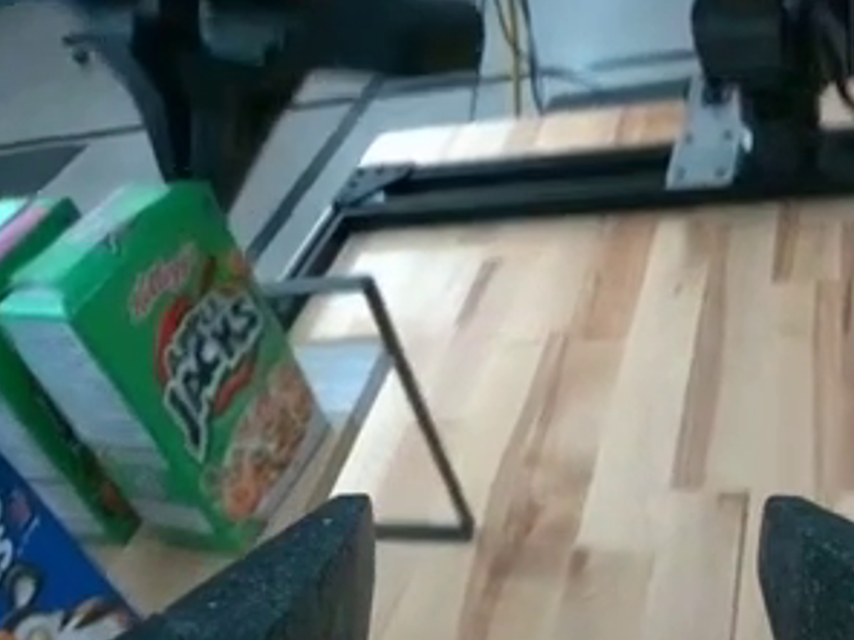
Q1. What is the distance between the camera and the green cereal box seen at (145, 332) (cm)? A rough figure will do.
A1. 30 cm

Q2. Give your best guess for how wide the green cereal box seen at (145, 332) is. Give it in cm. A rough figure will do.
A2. 8 cm

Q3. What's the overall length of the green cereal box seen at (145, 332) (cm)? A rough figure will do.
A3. 13 cm

